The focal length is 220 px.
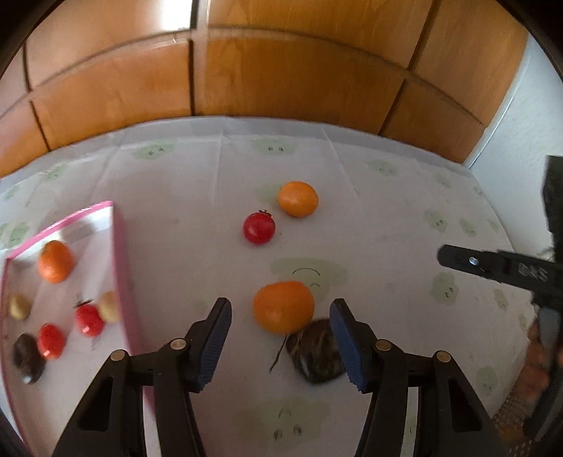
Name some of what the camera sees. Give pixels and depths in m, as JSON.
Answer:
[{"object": "tablecloth", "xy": [387, 218], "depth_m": 0.243}, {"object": "red tomato-like fruit", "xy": [259, 227], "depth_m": 0.179}, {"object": "pink-rimmed tray", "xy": [121, 267], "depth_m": 0.136}]

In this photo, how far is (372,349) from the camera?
71 mm

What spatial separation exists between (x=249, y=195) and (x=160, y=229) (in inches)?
3.82

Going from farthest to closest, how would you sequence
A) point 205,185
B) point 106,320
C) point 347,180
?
point 347,180, point 205,185, point 106,320

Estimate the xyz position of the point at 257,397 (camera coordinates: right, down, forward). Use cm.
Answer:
(-1.6, 10.6, 12.3)

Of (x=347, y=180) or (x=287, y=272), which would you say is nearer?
(x=287, y=272)

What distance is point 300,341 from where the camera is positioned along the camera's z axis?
0.133 metres

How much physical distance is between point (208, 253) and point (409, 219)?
250mm

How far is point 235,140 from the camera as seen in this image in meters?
0.271

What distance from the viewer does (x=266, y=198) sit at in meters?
0.221

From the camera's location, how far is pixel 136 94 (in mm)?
238

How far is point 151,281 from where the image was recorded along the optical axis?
0.500ft

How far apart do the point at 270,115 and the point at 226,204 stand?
0.239m

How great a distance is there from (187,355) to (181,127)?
0.328m

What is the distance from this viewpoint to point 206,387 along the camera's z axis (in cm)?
12.0

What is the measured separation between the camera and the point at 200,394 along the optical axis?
0.116 metres

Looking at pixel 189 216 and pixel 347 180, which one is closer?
pixel 189 216

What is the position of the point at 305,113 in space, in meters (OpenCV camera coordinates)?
(0.047, -0.246, 0.346)
